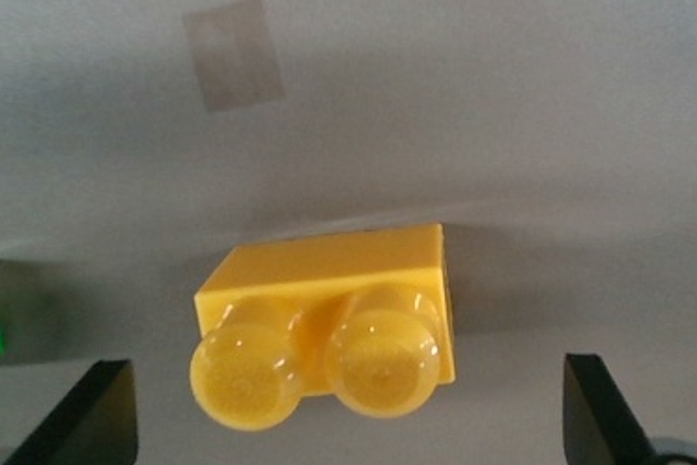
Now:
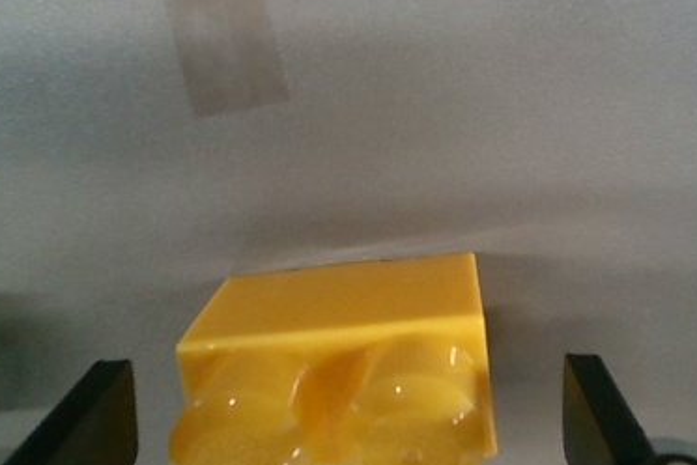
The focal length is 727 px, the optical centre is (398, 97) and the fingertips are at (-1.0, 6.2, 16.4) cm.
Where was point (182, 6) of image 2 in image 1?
[195, 20]
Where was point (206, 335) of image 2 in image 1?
[218, 287]
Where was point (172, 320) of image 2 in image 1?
[190, 281]
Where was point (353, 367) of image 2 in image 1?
[336, 308]
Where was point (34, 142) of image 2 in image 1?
[73, 135]
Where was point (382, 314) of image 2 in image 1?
[360, 269]
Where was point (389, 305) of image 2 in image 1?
[366, 262]
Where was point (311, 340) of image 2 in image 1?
[302, 289]
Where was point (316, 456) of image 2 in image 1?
[308, 380]
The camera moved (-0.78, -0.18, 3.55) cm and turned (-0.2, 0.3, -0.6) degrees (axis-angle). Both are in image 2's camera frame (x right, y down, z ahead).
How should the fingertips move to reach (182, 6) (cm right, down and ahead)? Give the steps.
In image 1: (195, 20)
Lens distortion: small
Without the rotation = (195, 20) rotated by (0.2, -0.3, 0.6) degrees = (192, 15)
Disparity in x = 192 − 182 = 10 px
Pixels from centre = 192 − 398 = -206 px
Depth = (focal length × move right − pixels from centre × move ahead) ÷ disparity = (727 × (-0.78) − (-206) × 3.55) ÷ 10 = (-567.06 − (-731.3)) ÷ 10 = 164.24 ÷ 10 = 16.4 cm
Right of the camera = (x − centre x) × depth ÷ focal length = (182 − 398) × 16.4 ÷ 727 = -4.9 cm
Down from the camera = (y − centre y) × depth ÷ focal length = (6 − 97) × 16.4 ÷ 727 = -2.1 cm
Offset = (right, down, depth) − fingertips = (-4.9, -2.1, 16.4) − (-1.0, 6.2, 16.4) = (-3.9, -8.3, 0.0) cm
Between the fingers? no
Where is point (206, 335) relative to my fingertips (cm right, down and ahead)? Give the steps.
In image 1: (218, 287)
Lens distortion: small
Without the rotation = (218, 287) rotated by (0.2, -0.3, 0.6) degrees = (212, 283)
Disparity in y = 283 − 335 = -52 px
Pixels from centre = 283 − 97 = 186 px
Depth = (focal length × move down − pixels from centre × move ahead) ÷ disparity = (727 × (-0.18) − 186 × 3.55) ÷ (-52) = (-130.86 − 660.3) ÷ (-52) = -791.16 ÷ (-52) = 15.2 cm
Right of the camera = (x − centre x) × depth ÷ focal length = (206 − 398) × 15.2 ÷ 727 = -4.0 cm
Down from the camera = (y − centre y) × depth ÷ focal length = (335 − 97) × 15.2 ÷ 727 = 5.0 cm
Offset = (right, down, depth) − fingertips = (-4.0, 5.0, 15.2) − (-1.0, 6.2, 16.4) = (-3.0, -1.2, -1.2) cm
Between the fingers? maybe
